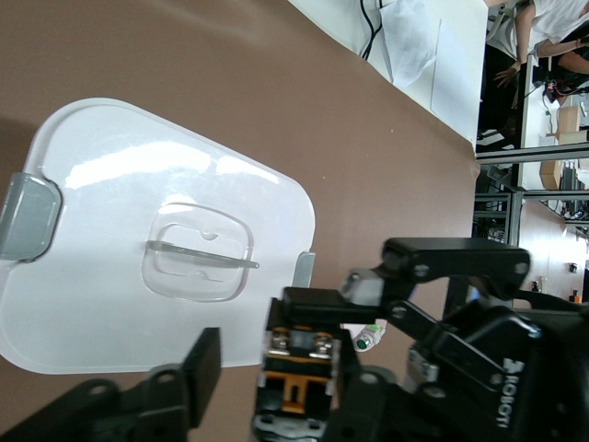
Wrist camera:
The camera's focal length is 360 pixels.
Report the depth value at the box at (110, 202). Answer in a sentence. It's roughly 30.4 cm from the lens.
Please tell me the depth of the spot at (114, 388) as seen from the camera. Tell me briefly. 11.0 cm or so.
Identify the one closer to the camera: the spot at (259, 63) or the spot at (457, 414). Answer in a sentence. The spot at (457, 414) is nearer the lens.
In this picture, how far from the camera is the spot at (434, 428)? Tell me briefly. About 9.8 cm.
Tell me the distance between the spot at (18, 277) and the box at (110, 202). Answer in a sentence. My estimate is 8.6 cm.
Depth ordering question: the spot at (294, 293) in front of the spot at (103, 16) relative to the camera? Yep
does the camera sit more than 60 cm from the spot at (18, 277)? Nope
